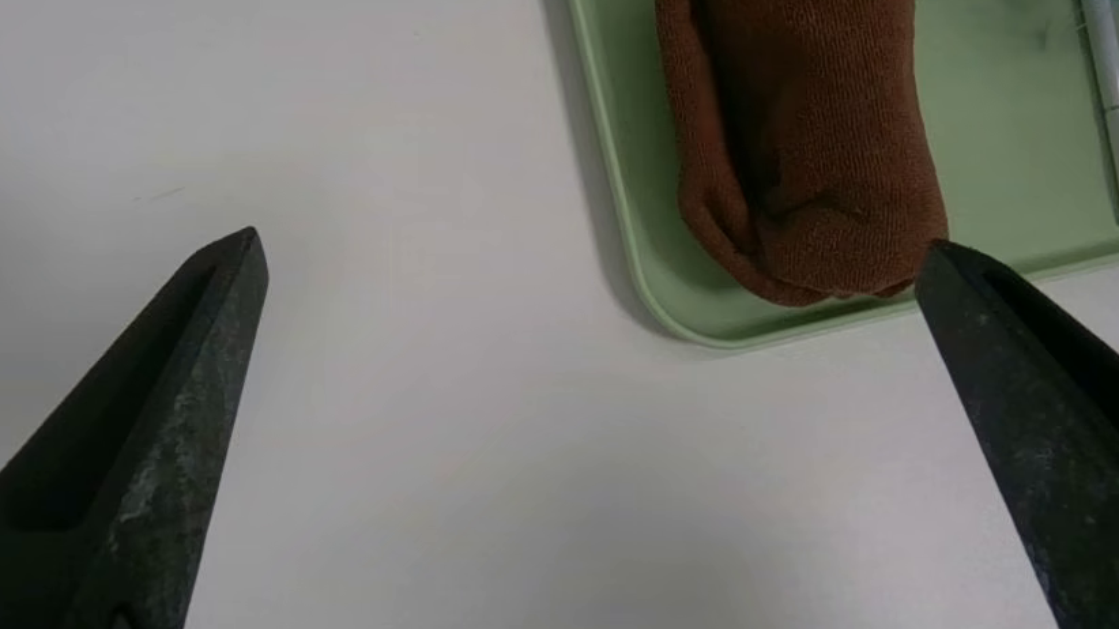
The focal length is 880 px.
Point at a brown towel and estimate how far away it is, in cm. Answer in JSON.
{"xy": [786, 0], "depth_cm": 26.1}
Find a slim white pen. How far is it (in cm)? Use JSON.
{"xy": [1095, 3], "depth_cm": 34.4}
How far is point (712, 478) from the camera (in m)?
0.308
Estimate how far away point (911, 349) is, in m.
0.324
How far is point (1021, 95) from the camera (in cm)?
34.1
